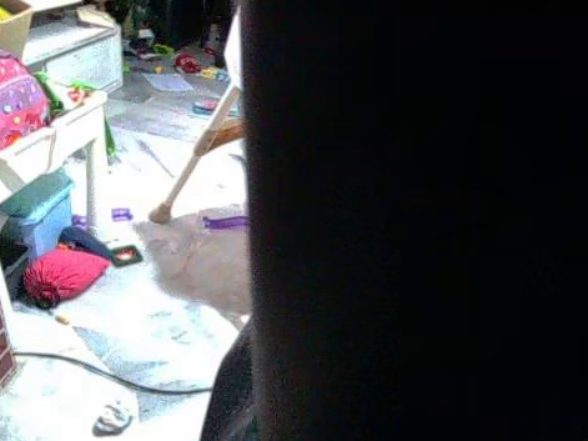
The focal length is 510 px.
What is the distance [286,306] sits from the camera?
0.211ft

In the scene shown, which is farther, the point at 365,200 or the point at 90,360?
the point at 90,360

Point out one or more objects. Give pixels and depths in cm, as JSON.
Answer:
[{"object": "pink bag", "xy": [61, 275], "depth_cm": 117.0}]

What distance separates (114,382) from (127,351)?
0.084 meters

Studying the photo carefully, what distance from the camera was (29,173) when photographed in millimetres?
1005

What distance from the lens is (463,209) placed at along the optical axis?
0.169ft

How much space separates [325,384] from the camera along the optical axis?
0.211 feet

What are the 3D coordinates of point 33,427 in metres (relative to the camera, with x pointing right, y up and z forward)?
(-0.462, -0.369, 0.921)

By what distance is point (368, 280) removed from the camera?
0.057 metres

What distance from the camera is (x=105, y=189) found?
4.384 ft

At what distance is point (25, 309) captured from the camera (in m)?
1.152

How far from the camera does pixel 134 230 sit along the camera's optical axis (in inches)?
57.39

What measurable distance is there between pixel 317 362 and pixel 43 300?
4.094ft

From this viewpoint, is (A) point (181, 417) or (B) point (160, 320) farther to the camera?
(B) point (160, 320)

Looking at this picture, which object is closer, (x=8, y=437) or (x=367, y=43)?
(x=367, y=43)

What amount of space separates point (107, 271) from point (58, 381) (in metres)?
0.342

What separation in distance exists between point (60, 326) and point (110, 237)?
33.2cm

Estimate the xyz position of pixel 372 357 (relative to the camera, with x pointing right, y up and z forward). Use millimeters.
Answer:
(9, -16, 60)
